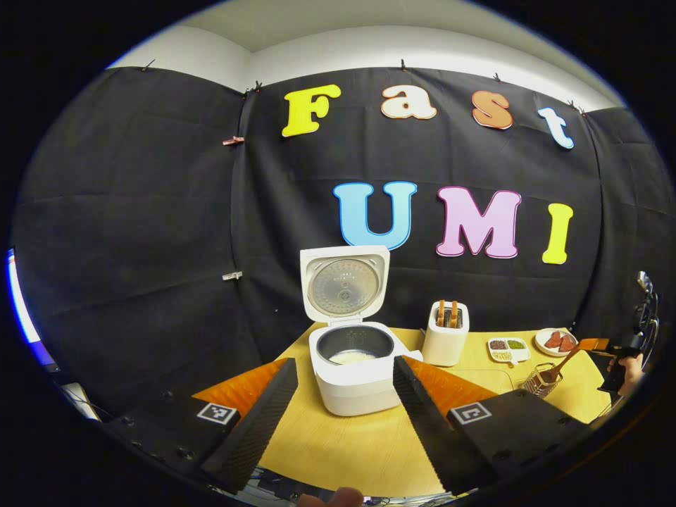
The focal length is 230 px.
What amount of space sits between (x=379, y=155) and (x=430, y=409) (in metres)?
0.94

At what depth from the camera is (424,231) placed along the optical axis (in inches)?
32.77

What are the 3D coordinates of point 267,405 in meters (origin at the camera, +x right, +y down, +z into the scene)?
(-0.034, 0.083, 0.081)

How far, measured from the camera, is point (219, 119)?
2.704 ft

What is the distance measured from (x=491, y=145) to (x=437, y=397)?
3.321 feet

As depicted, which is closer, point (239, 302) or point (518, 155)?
point (518, 155)

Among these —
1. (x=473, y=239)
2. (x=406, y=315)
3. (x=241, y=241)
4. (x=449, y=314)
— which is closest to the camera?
(x=449, y=314)

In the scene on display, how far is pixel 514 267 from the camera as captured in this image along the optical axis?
0.72 m

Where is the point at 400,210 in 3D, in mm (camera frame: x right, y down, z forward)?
(244, -191, 847)

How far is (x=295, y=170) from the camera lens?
37.46 inches

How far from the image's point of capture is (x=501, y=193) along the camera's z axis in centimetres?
68.8

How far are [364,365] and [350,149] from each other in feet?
2.92

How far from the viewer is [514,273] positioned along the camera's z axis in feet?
2.38

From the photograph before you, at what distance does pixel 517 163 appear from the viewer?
636 mm

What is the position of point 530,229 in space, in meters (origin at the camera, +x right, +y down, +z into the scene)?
(0.791, -0.120, 0.672)

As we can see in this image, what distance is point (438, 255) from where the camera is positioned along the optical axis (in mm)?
832

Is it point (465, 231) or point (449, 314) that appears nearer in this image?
point (449, 314)

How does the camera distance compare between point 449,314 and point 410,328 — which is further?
point 410,328

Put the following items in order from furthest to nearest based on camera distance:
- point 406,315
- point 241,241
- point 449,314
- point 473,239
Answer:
point 241,241 > point 406,315 > point 473,239 > point 449,314

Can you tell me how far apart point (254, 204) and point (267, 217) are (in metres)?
0.10

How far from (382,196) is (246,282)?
79.6 cm

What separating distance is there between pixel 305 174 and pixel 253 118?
520 mm

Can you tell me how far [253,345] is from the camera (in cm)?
109.6
